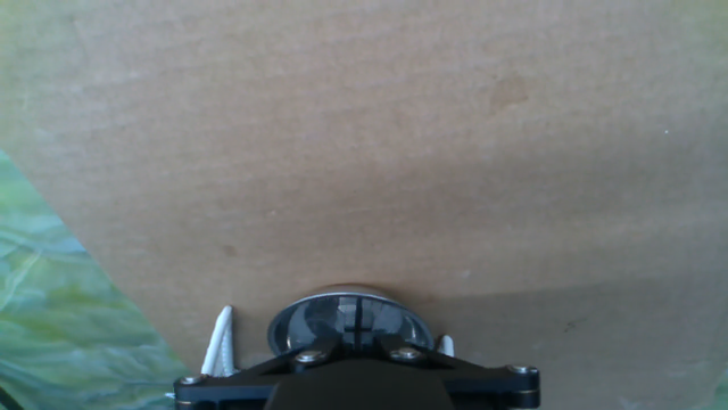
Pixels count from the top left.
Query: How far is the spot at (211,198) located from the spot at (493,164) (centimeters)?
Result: 10.9 cm.
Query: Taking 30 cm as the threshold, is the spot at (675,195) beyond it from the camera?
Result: No.
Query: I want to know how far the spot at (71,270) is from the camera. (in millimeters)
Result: 248 mm.
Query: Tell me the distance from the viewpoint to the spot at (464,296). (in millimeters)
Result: 238 mm.
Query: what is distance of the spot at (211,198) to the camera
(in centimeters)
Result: 20.3 cm.
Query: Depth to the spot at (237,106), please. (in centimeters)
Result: 17.3 cm.
